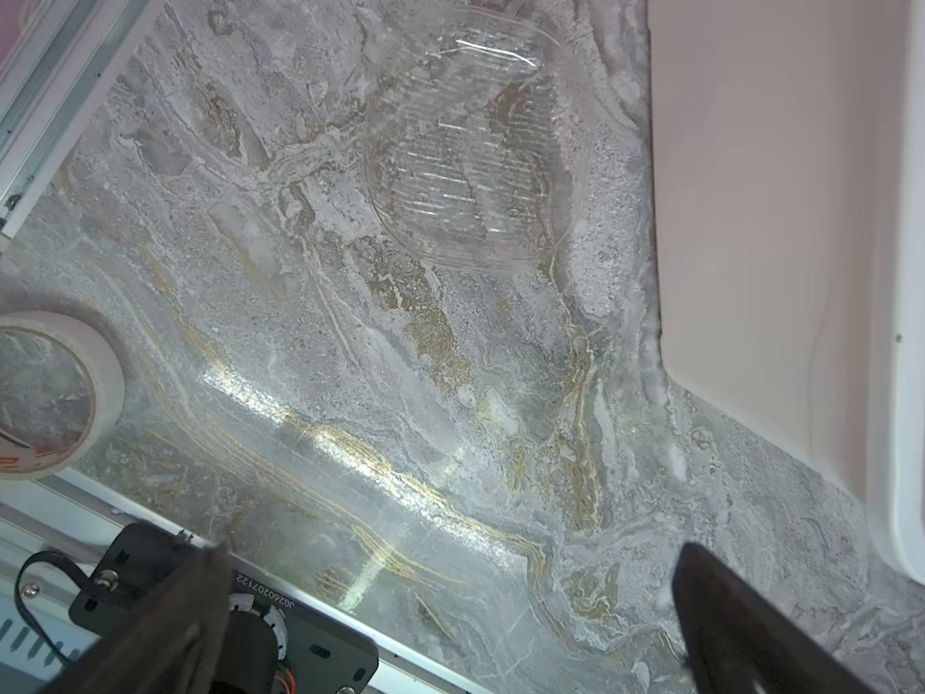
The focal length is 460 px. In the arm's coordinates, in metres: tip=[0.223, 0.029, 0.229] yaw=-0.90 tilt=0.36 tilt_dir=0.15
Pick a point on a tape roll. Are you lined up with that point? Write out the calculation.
Tape roll: at (16, 394)
Spot straight below the gripper: (385, 337)
Gap right in the picture ≈ -0.221 m
Gap up in the picture ≈ -0.024 m
Picture right, in the arm's axes = (cos(yaw), sin(yaw)) = (cos(-0.90), sin(-0.90)) = (0.622, -0.783)
Picture up, in the arm's axes = (-sin(yaw), cos(yaw)) = (0.783, 0.622)
Move = gap right × picture right + gap up × picture up = -0.221 × (0.622, -0.783) + (-0.024) × (0.783, 0.622) = (-0.156, 0.158) m
New position = tip + move = (0.223, 0.029) + (-0.156, 0.158) = (0.067, 0.187) m
Distance to move = √((-0.156)² + 0.158²) = 0.222 m
Lined up (within 0.02 m)? 0.222 ≥ 0.02, so no
